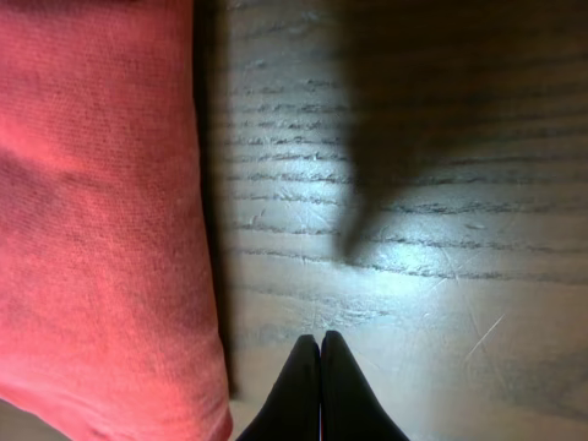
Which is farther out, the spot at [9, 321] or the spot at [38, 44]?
spot at [9, 321]
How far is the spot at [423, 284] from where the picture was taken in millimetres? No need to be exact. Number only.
104
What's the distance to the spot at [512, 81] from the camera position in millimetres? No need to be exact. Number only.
71
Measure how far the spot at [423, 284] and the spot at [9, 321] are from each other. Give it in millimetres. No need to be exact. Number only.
100
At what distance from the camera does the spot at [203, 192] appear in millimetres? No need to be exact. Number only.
105
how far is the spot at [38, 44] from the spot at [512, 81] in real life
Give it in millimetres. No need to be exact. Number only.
82
